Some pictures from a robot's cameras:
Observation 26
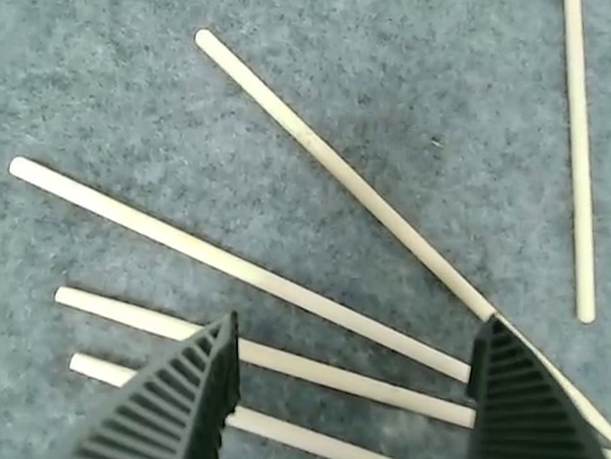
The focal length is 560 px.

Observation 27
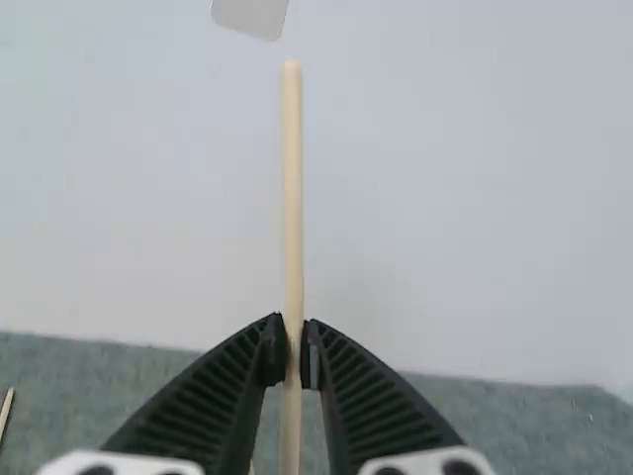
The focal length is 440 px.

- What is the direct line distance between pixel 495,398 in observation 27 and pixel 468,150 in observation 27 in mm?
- Around 275 millimetres.
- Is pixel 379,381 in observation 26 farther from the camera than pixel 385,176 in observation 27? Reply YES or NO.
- NO.
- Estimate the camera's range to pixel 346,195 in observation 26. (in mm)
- Around 166 millimetres.
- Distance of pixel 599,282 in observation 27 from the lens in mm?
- Around 530 millimetres.
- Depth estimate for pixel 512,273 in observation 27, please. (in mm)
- Around 526 millimetres.
